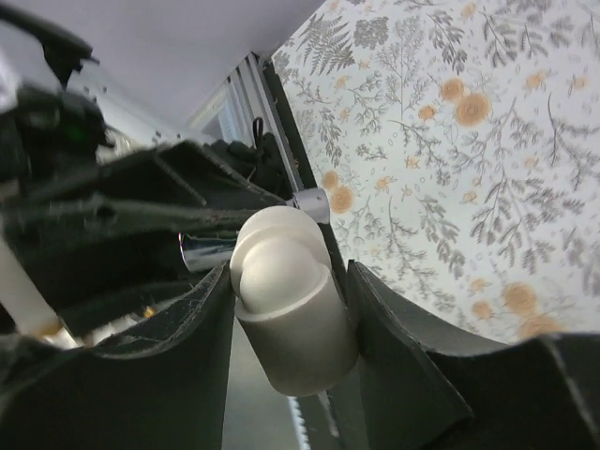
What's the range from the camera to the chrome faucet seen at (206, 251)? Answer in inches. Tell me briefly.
Around 6.9 inches.
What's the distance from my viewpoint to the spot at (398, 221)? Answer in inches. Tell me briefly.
Estimated at 18.5 inches.
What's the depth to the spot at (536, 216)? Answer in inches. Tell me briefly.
14.6 inches.
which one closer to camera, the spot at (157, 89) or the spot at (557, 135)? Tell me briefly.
That's the spot at (557, 135).
